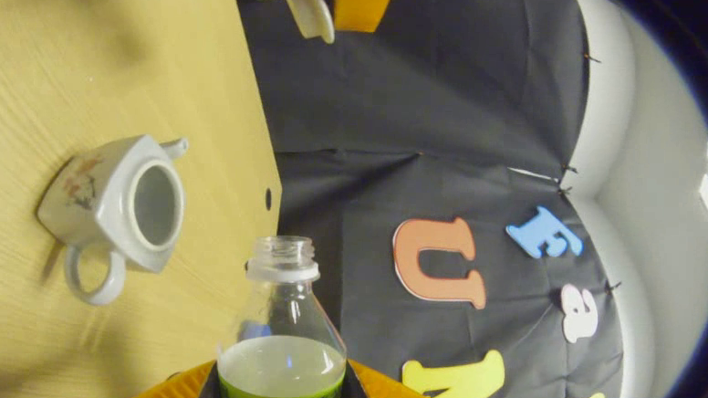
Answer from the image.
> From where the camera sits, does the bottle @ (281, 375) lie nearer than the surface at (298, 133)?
Yes
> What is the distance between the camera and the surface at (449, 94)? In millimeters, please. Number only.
1198
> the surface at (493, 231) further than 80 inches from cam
No
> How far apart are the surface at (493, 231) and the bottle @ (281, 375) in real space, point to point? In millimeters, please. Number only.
905
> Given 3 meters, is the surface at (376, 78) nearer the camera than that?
Yes
